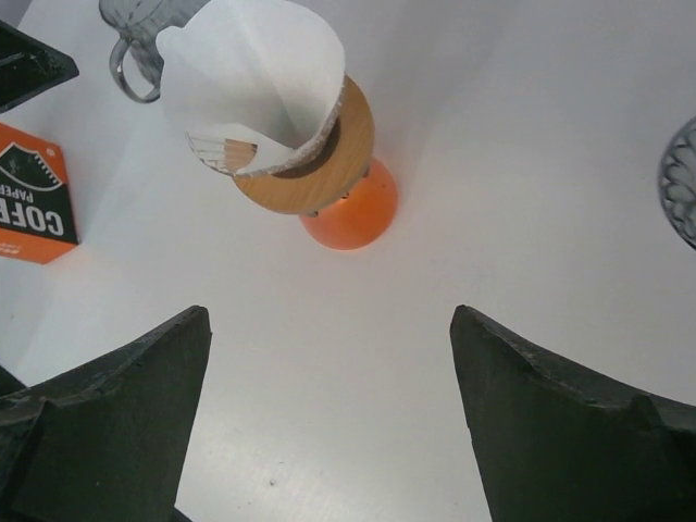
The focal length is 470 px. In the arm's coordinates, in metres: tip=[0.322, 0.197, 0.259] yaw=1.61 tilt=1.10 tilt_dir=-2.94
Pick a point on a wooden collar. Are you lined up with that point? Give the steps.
Wooden collar: pixel (333, 153)
Spot straight below the gripper: (425, 334)
Offset right in the picture ≈ -0.036 m
Offset up in the picture ≈ 0.106 m
Picture right, in the arm's axes = (cos(yaw), sin(yaw)) = (cos(1.61), sin(1.61)) = (-0.039, 0.999)
Picture up, in the arm's axes = (-sin(yaw), cos(yaw)) = (-0.999, -0.039)
Move = offset right · picture right + offset up · picture up = -0.036 · (-0.039, 0.999) + 0.106 · (-0.999, -0.039) = (-0.104, -0.040) m
Goal = tip + move = (0.322, 0.197) + (-0.104, -0.040) = (0.218, 0.157) m
Distance to move = √((-0.104)² + (-0.040)²) = 0.111 m
Lined up (within 0.02 m)? 0.111 ≥ 0.02, so no
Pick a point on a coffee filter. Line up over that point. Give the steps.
Coffee filter: pixel (251, 76)
Spot straight below the gripper: (425, 334)
Offset right in the picture ≈ -0.067 m
Offset up in the picture ≈ 0.134 m
Picture right, in the arm's axes = (cos(yaw), sin(yaw)) = (cos(1.61), sin(1.61)) = (-0.039, 0.999)
Picture up, in the arm's axes = (-sin(yaw), cos(yaw)) = (-0.999, -0.039)
Move = offset right · picture right + offset up · picture up = -0.067 · (-0.039, 0.999) + 0.134 · (-0.999, -0.039) = (-0.131, -0.072) m
Goal = tip + move = (0.322, 0.197) + (-0.131, -0.072) = (0.191, 0.125) m
Distance to move = √((-0.131)² + (-0.072)²) = 0.149 m
Lined up before the move (within 0.02 m)? 0.149 ≥ 0.02, so no
